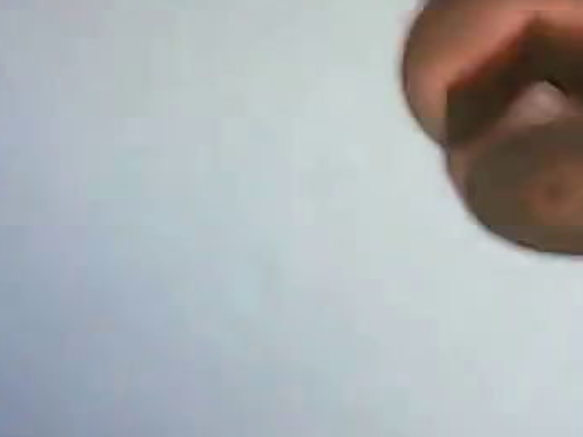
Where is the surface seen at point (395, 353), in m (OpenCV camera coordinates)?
(0.038, 0.049, 0.279)

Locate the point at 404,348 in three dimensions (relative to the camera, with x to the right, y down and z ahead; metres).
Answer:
(0.041, 0.047, 0.278)

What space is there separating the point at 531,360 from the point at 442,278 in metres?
0.042

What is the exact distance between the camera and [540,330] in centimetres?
26.1

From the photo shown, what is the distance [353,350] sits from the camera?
28.4 centimetres

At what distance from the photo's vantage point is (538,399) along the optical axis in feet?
0.872

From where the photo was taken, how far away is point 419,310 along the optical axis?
273 mm

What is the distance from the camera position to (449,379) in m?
0.275

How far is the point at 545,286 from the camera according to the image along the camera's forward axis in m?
0.258

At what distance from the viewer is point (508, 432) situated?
27.2 cm

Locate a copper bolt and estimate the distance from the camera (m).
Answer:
(580, 105), 0.061 m

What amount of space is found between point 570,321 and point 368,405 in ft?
0.262

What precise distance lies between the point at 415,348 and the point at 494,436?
1.62 inches

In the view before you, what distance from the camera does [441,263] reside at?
0.267 m
